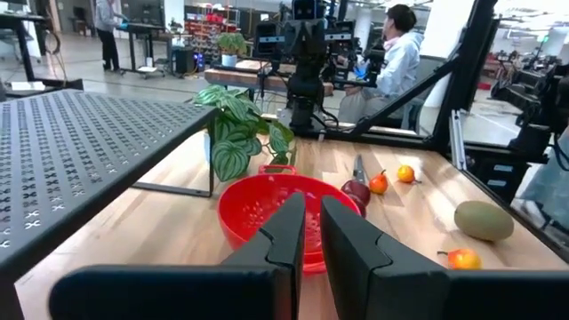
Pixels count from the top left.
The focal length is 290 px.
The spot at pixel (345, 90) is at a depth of 2.149m.
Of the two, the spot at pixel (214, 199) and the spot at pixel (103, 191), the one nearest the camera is the spot at pixel (103, 191).
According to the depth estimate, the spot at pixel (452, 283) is 0.035m from the camera.
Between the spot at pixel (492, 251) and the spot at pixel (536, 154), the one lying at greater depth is the spot at pixel (536, 154).
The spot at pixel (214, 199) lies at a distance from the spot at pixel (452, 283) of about 0.433m.
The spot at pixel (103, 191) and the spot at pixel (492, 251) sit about 0.459m from each other.
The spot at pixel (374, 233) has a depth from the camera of 0.074m.
